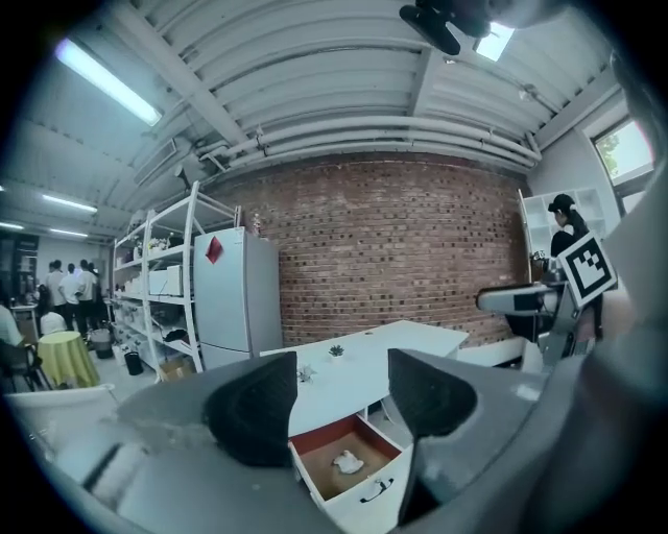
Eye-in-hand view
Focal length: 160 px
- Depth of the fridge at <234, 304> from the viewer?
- Roughly 888 mm.
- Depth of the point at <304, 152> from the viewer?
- Roughly 1338 mm.
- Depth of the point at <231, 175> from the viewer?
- Roughly 1580 mm.
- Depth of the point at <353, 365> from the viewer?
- Roughly 645 mm.
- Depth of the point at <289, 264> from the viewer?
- Roughly 1453 mm.
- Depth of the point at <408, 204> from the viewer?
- Roughly 1333 mm.
